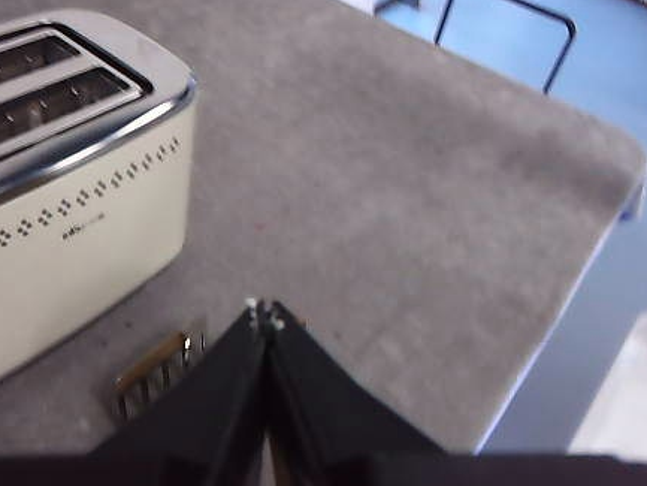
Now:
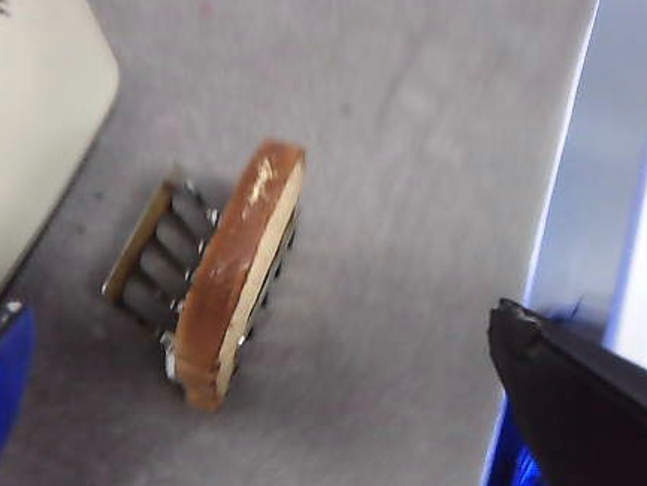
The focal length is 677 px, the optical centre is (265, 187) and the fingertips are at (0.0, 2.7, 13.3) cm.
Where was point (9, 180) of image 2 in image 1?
[86, 278]
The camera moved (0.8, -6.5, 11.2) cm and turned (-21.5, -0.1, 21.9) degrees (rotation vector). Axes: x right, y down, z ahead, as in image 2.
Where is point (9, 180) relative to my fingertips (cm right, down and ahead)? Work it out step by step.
Match in image 1: (86, 278)
Lens distortion: small
Without the rotation = (86, 278) rotated by (21.5, 0.1, -21.9) degrees = (85, 88)
Disparity in y = 88 - 180 = -92 px
Pixels from centre = 88 - 187 = -99 px
Depth = (focal length × move down - pixels from centre × move ahead) / disparity = (677 × (-6.5) - (-99) × 11.2) / (-92) = (-4400.5 - (-1108.8)) / (-92) = -3291.7 / (-92) = 35.8 cm
Right of the camera = (x - centre x) × depth / focal length = (9 - 265) × 35.8 / 677 = -13.5 cm
Down from the camera = (y - centre y) × depth / focal length = (180 - 187) × 35.8 / 677 = -0.4 cm
Offset = (right, down, depth) - fingertips = (-13.5, -0.4, 35.8) - (0.0, 2.7, 13.3) = (-13.5, -3.1, 22.5) cm
Is that point where the fingertips would close? no
